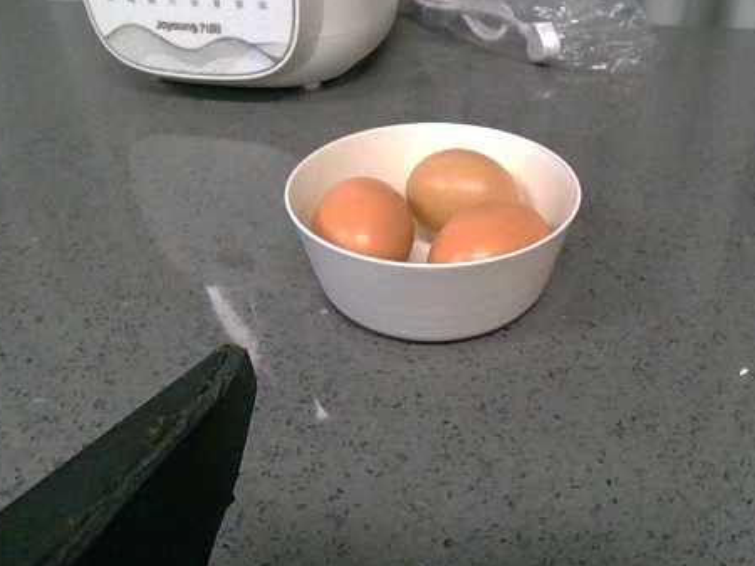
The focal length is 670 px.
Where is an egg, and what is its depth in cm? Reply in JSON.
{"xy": [363, 215], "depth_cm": 26.3}
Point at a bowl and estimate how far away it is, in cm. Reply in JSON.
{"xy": [411, 299], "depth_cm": 23.6}
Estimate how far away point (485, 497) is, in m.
0.201
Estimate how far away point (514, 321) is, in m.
0.271
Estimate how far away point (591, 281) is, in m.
0.296
